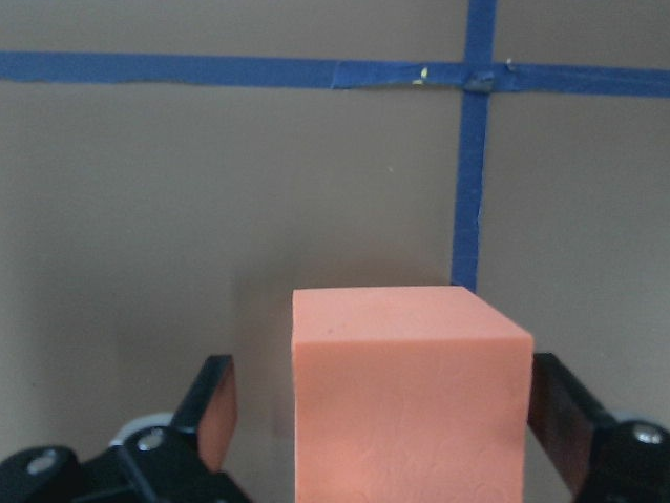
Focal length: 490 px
### how far between the spot at pixel (480, 363) and the spot at pixel (39, 384)
(Unit: millimetres) Leave out the unit.
157

### how far between the spot at pixel (125, 195) and the spot at pixel (410, 374)
(Unit: millimetres) Leave out the unit.
116

### how far between the spot at pixel (48, 371) and the spot at pixel (86, 121)
(Unit: millimetres) Leave out the unit.
91

### Does the spot at pixel (48, 371) or the spot at pixel (410, 374) sit farther from the camera?
spot at pixel (48, 371)

### Depth reading at the spot at pixel (86, 121) in millimetres? Leave out the unit.
167

### What is the distance between the camera and the spot at pixel (532, 398) in millimetres? Leave out the unit.
138

### What's the depth to the spot at pixel (125, 195) in millimetres? Leave out the unit.
172

### How far away does the spot at pixel (480, 363) sit from the point where this was shot in millimetres? Leave out the unit.
120

